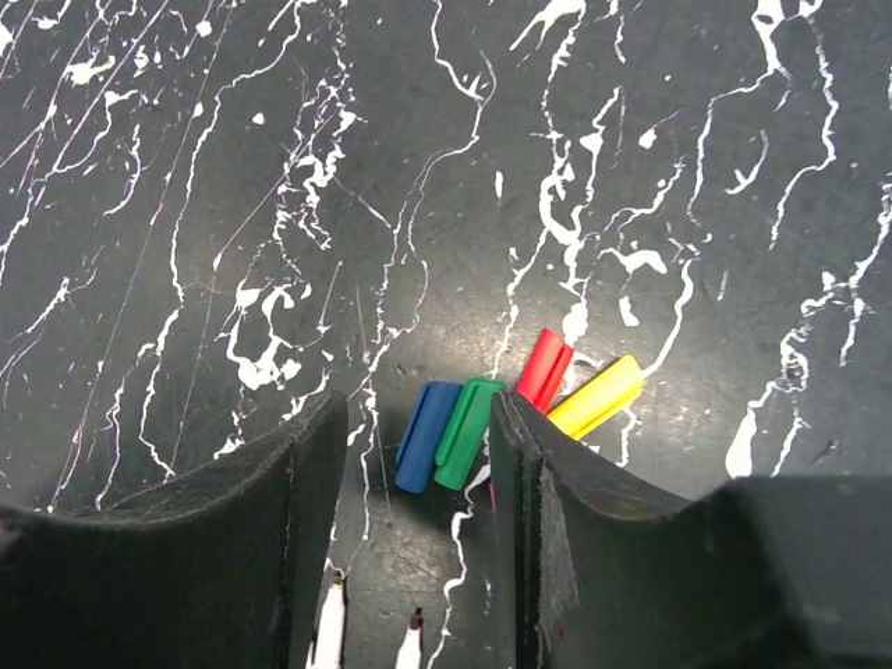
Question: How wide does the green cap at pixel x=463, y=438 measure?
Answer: 1.3 cm

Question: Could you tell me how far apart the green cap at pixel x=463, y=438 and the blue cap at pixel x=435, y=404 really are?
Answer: 1.6 cm

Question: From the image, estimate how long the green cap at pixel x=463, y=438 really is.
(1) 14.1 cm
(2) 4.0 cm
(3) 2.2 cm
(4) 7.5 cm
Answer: 2

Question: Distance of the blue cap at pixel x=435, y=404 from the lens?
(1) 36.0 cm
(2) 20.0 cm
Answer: 2

